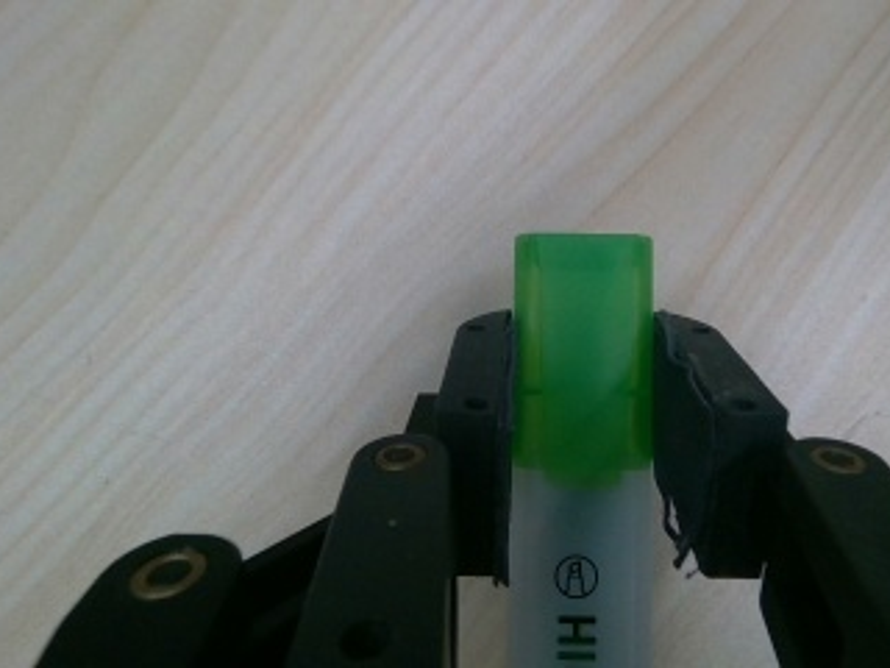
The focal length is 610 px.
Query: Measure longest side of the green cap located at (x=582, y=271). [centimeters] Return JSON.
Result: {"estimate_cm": 3.8}
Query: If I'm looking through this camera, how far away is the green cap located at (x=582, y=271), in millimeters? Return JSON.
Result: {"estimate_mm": 93}
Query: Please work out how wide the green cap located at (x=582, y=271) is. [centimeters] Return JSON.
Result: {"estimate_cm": 2.0}
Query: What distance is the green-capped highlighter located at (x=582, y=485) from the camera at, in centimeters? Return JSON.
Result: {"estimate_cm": 9.2}
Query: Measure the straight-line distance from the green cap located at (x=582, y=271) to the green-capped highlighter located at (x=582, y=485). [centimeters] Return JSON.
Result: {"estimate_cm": 3.3}
